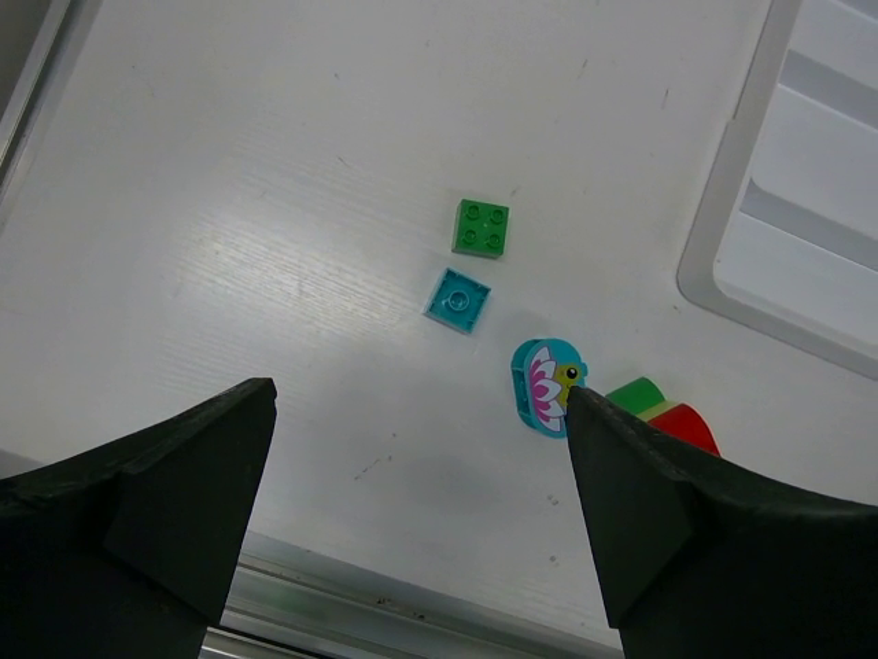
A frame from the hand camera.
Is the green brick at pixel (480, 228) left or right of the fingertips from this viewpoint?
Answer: Right.
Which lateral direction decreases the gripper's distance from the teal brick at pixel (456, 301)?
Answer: Right.
